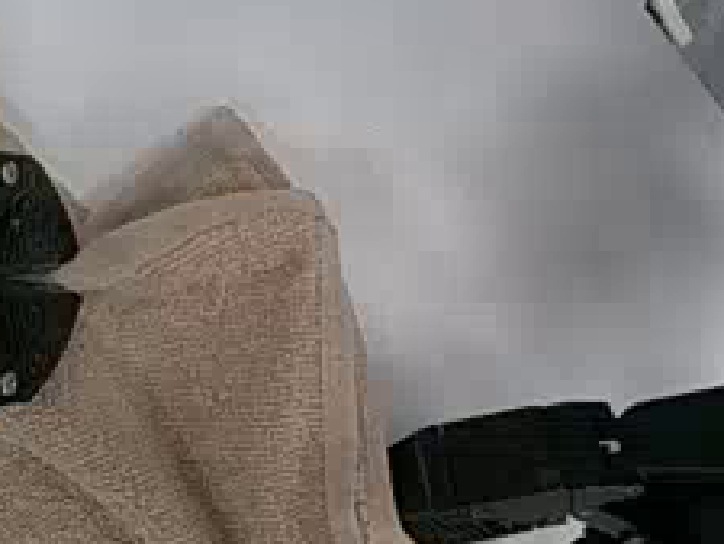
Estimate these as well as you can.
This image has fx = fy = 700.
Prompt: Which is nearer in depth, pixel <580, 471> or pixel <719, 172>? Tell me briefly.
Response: pixel <580, 471>

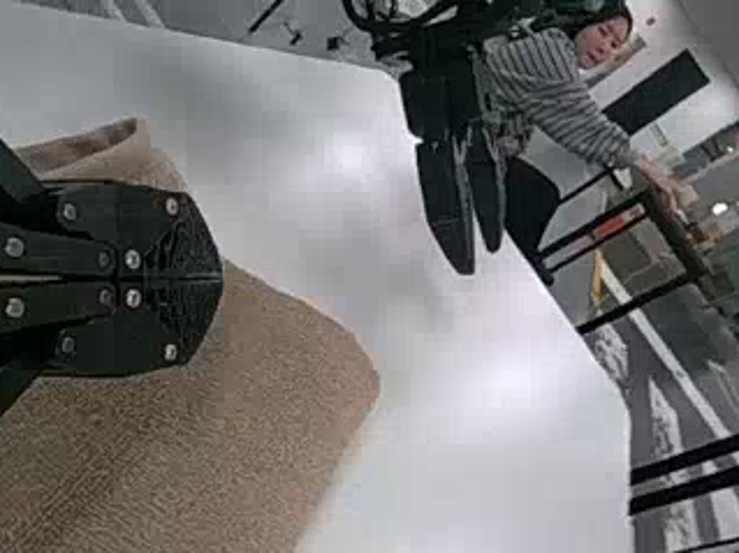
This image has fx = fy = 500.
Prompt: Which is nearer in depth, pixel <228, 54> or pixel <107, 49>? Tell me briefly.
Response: pixel <107, 49>

